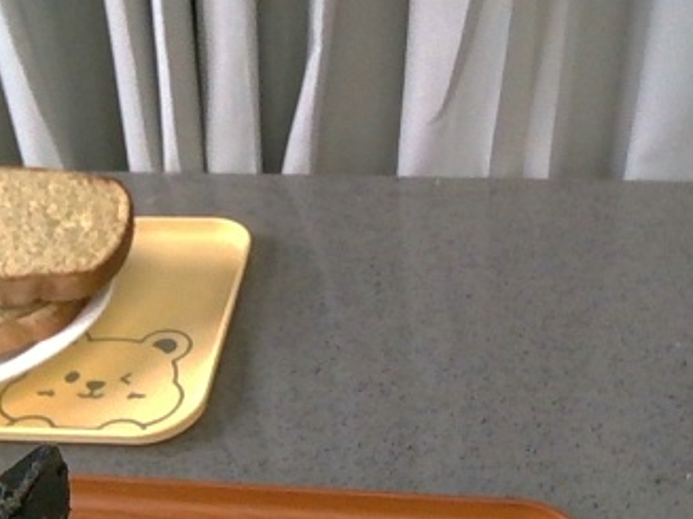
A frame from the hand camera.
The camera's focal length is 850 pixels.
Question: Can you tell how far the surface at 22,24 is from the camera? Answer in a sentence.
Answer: As far as I can tell, the surface at 22,24 is 65.7 cm from the camera.

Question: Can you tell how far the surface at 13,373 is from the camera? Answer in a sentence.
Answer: As far as I can tell, the surface at 13,373 is 45.5 cm from the camera.

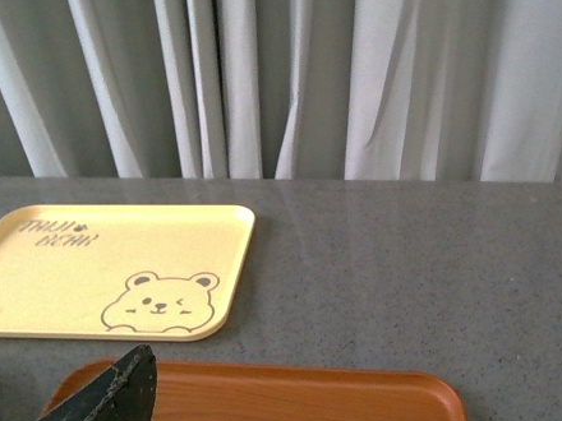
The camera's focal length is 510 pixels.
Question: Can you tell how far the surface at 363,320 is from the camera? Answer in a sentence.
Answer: As far as I can tell, the surface at 363,320 is 44.6 cm from the camera.

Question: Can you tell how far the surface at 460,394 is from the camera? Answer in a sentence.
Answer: As far as I can tell, the surface at 460,394 is 36.6 cm from the camera.

